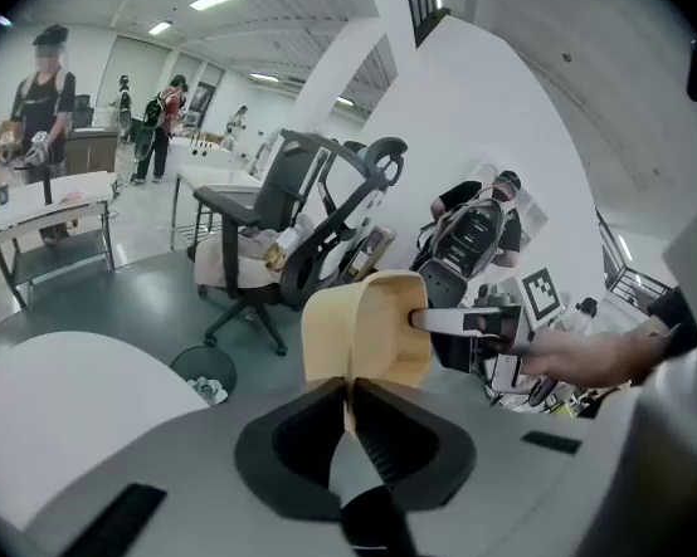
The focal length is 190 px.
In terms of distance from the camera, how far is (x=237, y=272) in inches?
25.38

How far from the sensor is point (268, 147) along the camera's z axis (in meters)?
2.070

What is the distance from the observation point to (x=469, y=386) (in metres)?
1.554

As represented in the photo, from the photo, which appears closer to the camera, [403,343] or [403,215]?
[403,343]

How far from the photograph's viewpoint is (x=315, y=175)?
3.351ft

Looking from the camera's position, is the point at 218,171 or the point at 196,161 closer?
the point at 218,171

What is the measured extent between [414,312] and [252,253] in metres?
0.712

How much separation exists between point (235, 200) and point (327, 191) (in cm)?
84.4

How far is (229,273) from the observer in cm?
62.6

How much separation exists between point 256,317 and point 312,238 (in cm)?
76.1

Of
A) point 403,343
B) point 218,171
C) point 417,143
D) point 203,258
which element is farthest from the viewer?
point 417,143

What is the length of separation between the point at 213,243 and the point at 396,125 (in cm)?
239.8

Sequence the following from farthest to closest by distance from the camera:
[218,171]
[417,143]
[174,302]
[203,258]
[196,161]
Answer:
[196,161], [417,143], [218,171], [174,302], [203,258]

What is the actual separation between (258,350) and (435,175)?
2347mm

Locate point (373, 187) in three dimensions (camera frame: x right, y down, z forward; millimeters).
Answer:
(72, -268, 532)

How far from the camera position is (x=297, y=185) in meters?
1.056

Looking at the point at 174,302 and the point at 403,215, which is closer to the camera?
the point at 174,302

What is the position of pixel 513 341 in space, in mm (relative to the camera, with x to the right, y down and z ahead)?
(179, 66, 160)

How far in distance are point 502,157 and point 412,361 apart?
8.036ft

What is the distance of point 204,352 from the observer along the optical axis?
57.5 cm

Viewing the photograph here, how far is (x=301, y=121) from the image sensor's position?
4.350 ft

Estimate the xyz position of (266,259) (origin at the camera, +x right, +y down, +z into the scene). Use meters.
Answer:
(-0.352, -0.083, 0.773)

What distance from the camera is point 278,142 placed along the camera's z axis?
1.440 meters
